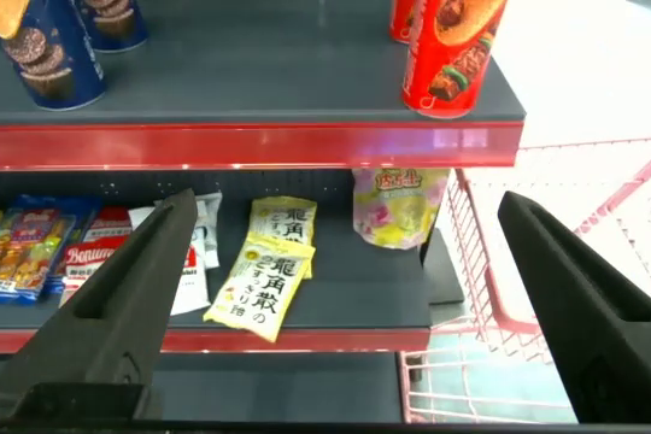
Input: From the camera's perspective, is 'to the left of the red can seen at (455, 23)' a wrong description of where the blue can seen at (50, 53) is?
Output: no
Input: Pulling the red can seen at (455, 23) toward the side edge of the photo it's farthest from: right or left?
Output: left
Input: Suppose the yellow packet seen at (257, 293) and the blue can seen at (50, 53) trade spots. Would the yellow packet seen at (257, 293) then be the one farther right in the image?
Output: no
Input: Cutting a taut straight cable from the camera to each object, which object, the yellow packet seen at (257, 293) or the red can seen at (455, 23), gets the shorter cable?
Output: the red can
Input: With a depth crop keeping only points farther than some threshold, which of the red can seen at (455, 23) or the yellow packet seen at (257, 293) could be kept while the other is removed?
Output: the yellow packet
